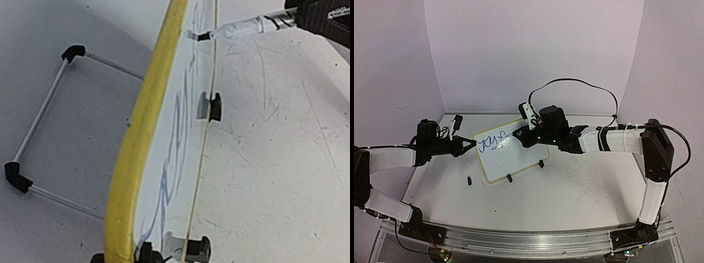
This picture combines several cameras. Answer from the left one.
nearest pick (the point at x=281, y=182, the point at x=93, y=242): The point at x=93, y=242
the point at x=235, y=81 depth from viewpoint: 49 cm
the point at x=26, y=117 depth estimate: 30 cm
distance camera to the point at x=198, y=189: 36 cm
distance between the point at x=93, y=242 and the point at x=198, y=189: 12 cm
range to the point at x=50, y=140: 30 cm
